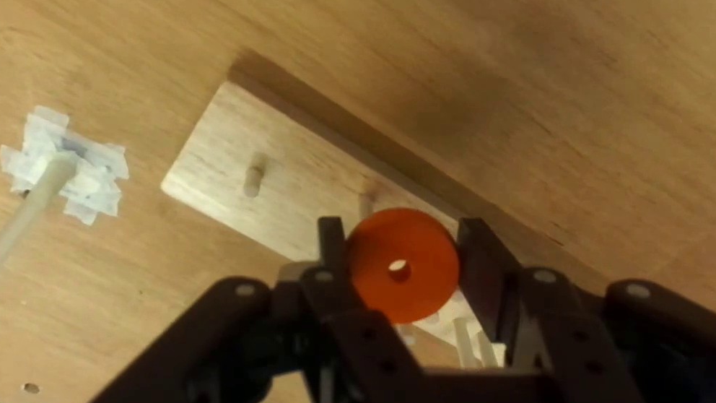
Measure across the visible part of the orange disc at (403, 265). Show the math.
Actual size ≈ 3.5 cm
Edge pixels: (392, 209), (415, 320)
Size in the image = sqrt((415 - 392)^2 + (320 - 209)^2) = 113 px
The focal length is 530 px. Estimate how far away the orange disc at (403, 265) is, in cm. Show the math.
Depth = focal length * actual size / size in the image = 530 * 3.5 / 113 = 16.4 cm
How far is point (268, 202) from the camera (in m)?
0.20
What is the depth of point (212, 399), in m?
0.10
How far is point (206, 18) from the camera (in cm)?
17.4
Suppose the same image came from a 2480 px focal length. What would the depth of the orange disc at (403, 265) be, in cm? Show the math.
Depth = focal length * actual size / size in the image = 2480 * 3.5 / 113 = 76.8 cm
